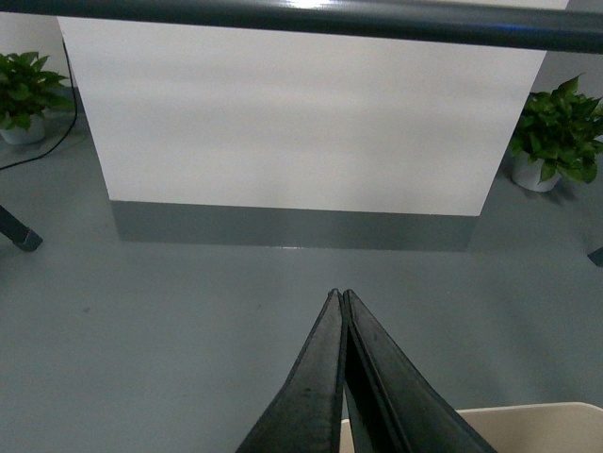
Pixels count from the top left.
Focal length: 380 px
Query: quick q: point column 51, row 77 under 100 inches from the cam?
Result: Yes.
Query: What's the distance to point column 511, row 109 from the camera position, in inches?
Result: 30.1 inches.
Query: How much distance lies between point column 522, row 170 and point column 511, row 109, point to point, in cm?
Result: 62.3 centimetres.
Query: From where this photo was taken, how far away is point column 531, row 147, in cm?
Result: 121.1 centimetres.
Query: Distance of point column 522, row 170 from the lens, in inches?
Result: 50.8 inches.
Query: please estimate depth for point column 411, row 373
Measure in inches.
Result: 2.8 inches.
